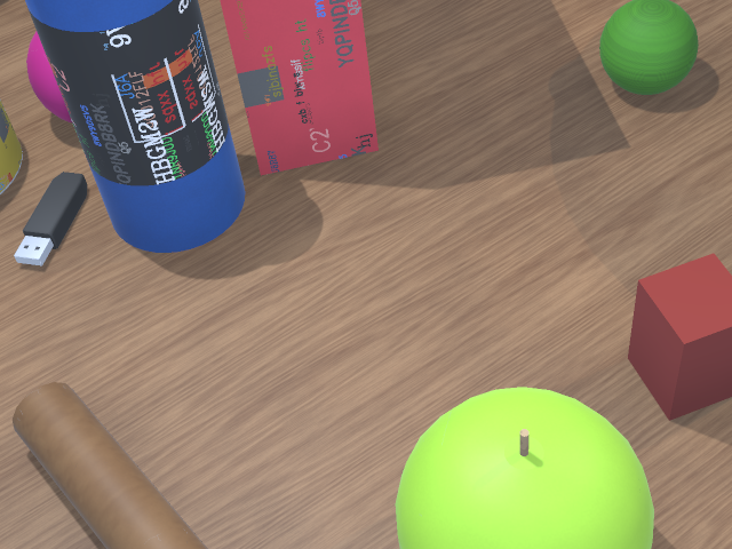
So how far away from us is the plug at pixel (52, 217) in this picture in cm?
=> 48.1 centimetres
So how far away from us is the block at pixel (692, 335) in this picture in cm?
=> 36.6 centimetres
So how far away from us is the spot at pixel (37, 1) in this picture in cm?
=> 38.7 centimetres
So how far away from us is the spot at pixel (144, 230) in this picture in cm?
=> 46.6 centimetres
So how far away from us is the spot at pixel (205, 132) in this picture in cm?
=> 44.1 centimetres
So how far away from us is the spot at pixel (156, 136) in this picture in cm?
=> 42.7 centimetres
